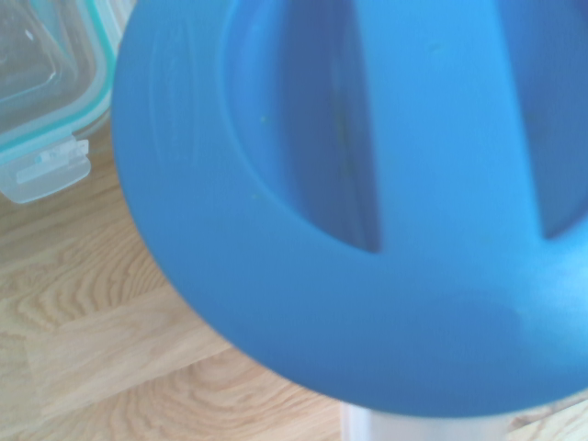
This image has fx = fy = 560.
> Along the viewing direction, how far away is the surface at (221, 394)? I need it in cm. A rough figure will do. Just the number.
33
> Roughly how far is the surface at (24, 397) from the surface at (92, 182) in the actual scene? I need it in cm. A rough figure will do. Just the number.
14
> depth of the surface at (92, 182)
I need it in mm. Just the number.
366
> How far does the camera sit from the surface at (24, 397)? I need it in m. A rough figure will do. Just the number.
0.33
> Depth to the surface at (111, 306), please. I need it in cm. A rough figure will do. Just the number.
34
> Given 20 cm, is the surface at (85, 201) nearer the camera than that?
No
